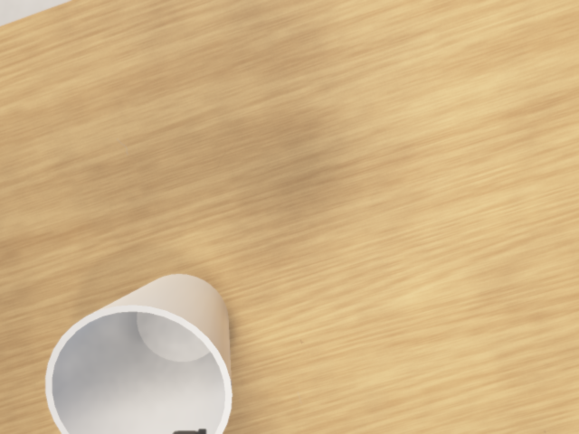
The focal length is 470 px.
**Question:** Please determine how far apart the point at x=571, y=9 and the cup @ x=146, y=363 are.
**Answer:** Around 32.2 cm.

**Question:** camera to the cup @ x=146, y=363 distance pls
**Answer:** Around 28.8 cm.

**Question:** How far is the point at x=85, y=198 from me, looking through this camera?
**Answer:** Around 28.5 cm.

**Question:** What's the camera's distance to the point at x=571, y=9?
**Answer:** Around 26.2 cm.

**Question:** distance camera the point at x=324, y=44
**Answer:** Around 26.7 cm.

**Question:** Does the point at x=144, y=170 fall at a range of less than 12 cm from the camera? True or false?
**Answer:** False.

